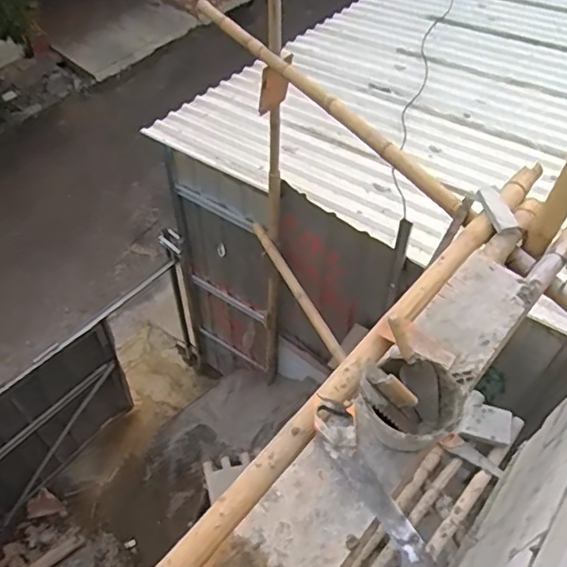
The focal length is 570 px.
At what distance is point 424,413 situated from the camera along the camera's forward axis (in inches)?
58.00

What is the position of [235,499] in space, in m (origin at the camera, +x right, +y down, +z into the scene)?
(-0.118, 0.532, 1.396)

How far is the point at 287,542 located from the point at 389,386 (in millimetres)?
434

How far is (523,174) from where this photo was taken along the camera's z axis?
2078 mm

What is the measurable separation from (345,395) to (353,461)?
23.2 centimetres

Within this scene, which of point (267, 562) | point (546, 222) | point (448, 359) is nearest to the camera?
point (267, 562)

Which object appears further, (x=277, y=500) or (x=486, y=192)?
(x=486, y=192)

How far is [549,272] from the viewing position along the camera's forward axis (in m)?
1.85

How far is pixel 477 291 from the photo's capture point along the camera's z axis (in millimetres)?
1763

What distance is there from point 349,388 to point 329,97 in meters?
1.62

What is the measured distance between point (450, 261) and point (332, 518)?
0.93m

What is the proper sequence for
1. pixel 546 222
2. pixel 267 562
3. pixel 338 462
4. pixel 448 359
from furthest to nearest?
1. pixel 546 222
2. pixel 448 359
3. pixel 338 462
4. pixel 267 562

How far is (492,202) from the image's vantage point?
1979 mm

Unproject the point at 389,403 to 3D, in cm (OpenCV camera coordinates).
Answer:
(26.1, 29.6, 139.3)

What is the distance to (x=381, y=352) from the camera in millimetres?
1634

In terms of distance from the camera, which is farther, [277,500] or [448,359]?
[448,359]

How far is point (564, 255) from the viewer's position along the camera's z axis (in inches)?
74.62

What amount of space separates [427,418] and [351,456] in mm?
226

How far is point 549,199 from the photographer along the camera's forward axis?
1.86 meters

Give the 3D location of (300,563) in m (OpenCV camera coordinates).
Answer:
(0.039, 0.635, 1.282)

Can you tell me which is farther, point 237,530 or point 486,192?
point 486,192

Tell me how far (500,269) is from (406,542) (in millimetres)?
882

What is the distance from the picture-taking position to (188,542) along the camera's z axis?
1.34 metres
